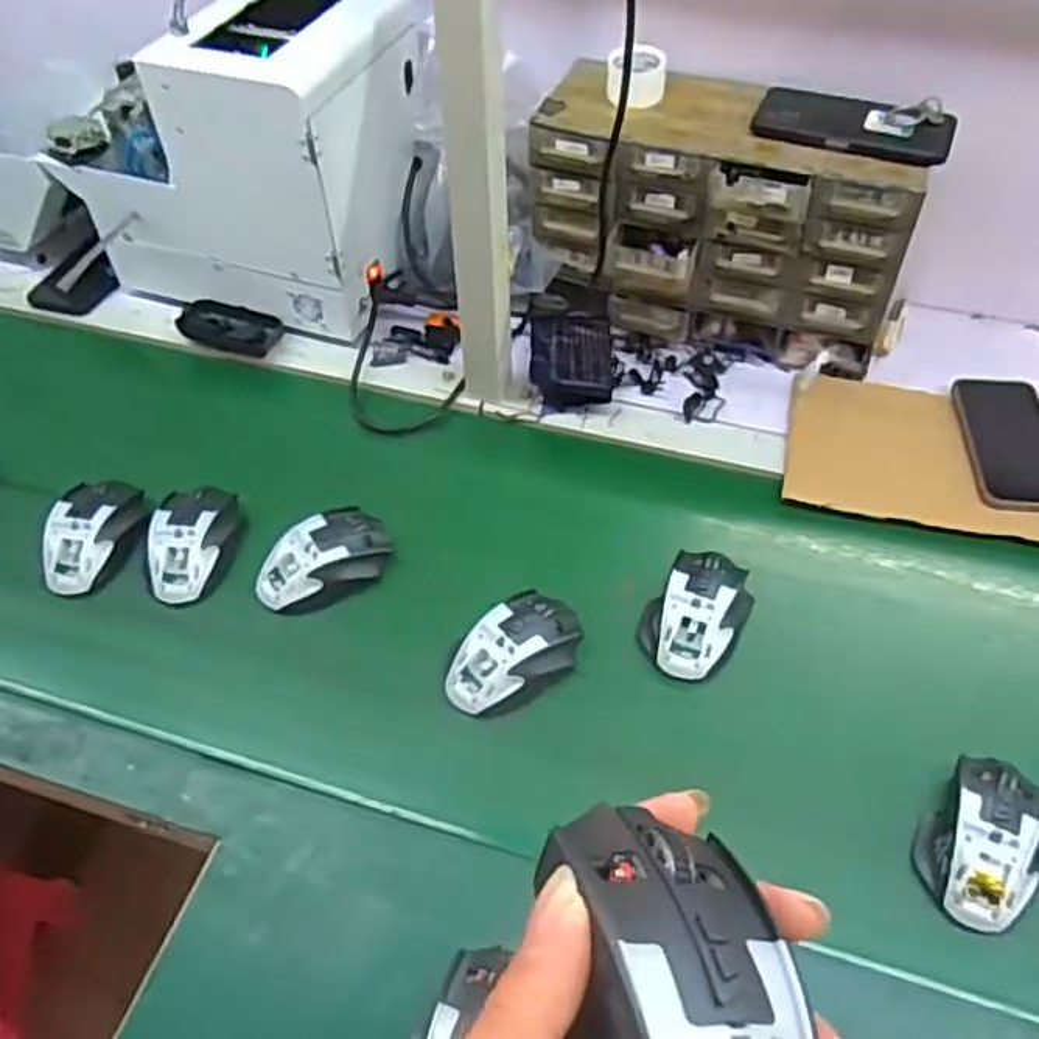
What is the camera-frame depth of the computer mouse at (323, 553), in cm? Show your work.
Opposite edges: (254, 592), (385, 527)
True size across the line of sight: about 12.3 cm
Apparent size = sqrt((385 - 254)^2 + (592 - 527)^2) = 146 px
Focal length: about 920 px
Depth = focal length * true size / apparent size = 920 * 12.3 / 146 = 77.5 cm
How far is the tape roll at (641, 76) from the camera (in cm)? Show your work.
Opposite edges: (636, 44), (636, 110)
True size across the line of sight: about 6.0 cm
Apparent size = 110 - 44 = 66 px
Depth = focal length * true size / apparent size = 920 * 6.0 / 66 = 83.6 cm
